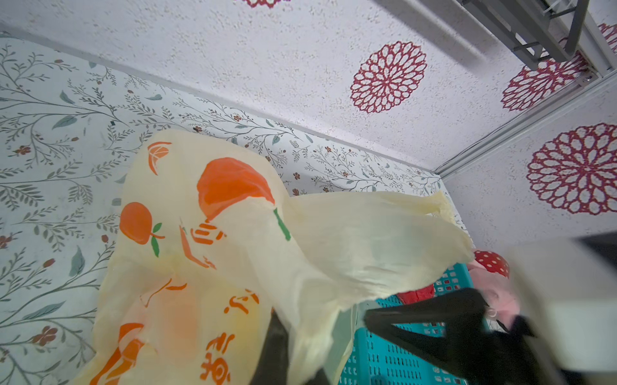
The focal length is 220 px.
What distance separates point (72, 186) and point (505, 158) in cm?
104.3

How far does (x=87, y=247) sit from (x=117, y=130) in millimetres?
179

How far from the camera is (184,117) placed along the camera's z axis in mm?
408

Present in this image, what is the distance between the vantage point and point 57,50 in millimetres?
364

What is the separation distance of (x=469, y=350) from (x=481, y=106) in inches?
26.88

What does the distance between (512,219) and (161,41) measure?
0.994m

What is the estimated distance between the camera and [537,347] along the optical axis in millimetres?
123

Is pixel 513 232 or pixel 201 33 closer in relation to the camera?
pixel 201 33

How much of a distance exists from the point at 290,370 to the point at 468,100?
750mm

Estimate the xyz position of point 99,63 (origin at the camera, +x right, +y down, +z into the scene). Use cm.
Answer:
(-34.4, -21.5, 38.4)

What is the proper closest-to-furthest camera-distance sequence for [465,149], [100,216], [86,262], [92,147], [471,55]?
1. [86,262]
2. [100,216]
3. [92,147]
4. [471,55]
5. [465,149]

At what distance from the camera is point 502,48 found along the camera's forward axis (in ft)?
1.529

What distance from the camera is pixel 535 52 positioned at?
1.216 feet

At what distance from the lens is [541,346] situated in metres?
0.122

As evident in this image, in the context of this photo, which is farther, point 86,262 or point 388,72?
point 388,72

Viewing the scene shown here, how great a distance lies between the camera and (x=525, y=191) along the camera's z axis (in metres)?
0.625

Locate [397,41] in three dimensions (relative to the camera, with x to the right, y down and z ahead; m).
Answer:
(0.217, -0.289, 0.443)

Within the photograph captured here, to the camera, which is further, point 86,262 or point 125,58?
point 125,58

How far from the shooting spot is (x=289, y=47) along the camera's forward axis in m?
0.433

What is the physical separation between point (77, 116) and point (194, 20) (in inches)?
9.48

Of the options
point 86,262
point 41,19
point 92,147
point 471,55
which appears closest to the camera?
point 86,262

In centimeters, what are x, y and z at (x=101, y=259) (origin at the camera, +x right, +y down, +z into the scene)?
(-22.6, 7.6, 25.5)

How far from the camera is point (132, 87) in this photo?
0.391m
